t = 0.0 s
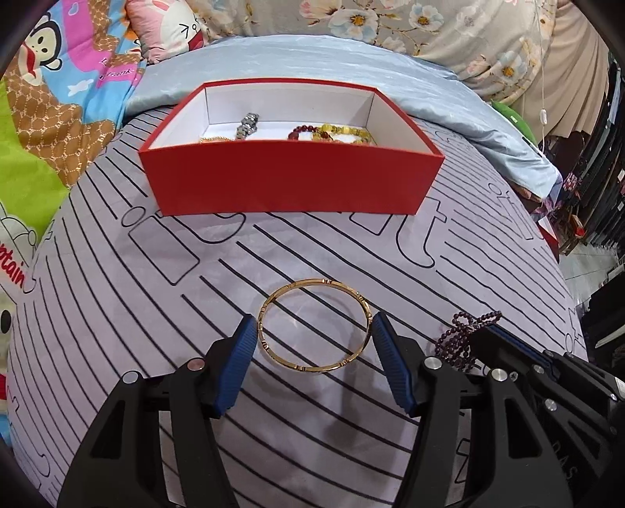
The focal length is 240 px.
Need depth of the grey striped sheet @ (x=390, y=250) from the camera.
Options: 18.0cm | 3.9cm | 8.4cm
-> 18.0cm
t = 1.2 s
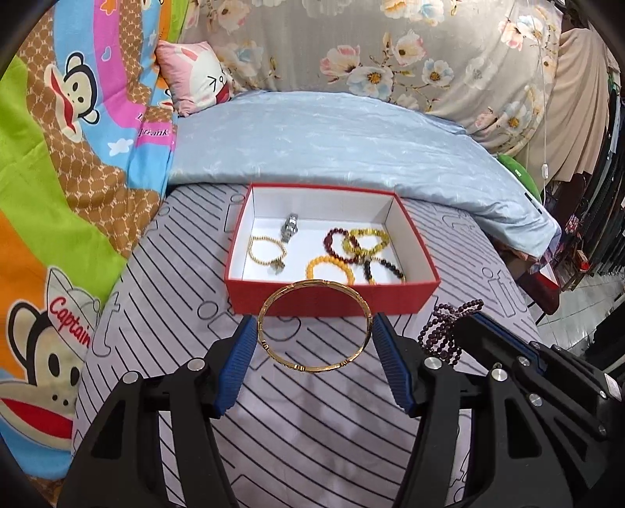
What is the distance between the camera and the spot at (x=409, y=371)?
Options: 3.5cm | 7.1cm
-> 7.1cm
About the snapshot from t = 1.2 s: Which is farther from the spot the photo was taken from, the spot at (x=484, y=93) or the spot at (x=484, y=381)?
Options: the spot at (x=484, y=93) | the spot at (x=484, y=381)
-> the spot at (x=484, y=93)
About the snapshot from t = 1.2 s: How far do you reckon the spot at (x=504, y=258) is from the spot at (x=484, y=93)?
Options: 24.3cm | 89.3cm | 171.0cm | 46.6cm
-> 89.3cm
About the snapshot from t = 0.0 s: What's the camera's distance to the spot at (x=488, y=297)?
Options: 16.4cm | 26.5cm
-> 16.4cm
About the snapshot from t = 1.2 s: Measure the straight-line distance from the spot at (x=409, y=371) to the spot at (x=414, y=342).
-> 2.1cm
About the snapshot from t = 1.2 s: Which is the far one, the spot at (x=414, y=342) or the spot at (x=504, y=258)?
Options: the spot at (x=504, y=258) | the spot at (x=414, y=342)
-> the spot at (x=504, y=258)
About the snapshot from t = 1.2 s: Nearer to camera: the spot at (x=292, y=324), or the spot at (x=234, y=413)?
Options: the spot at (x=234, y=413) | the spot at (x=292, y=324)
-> the spot at (x=234, y=413)
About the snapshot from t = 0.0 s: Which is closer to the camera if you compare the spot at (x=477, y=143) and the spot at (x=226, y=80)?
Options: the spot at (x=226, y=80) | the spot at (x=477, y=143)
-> the spot at (x=226, y=80)
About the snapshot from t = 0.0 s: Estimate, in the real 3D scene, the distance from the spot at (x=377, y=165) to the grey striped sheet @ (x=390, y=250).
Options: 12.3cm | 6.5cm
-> 6.5cm
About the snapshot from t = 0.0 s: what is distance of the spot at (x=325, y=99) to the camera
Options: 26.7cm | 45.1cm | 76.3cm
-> 26.7cm
